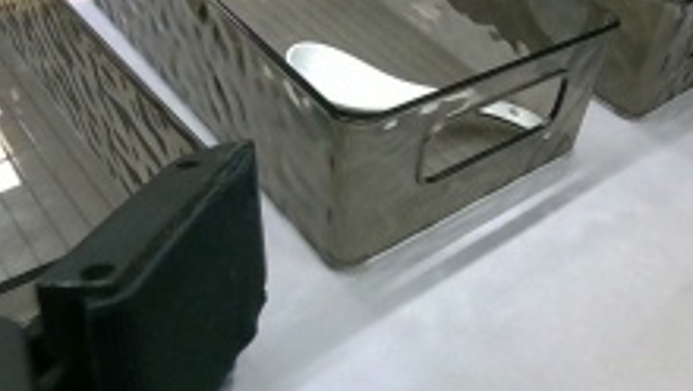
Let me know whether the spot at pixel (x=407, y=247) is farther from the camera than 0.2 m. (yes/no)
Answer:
Yes
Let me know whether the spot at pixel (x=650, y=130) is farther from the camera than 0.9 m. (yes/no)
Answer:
No
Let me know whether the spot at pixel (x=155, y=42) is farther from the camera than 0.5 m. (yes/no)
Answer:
No
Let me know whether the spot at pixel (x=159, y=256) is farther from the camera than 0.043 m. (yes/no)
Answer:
Yes
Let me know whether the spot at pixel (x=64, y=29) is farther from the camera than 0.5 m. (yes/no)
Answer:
No
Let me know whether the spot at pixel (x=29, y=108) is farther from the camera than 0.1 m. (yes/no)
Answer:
Yes
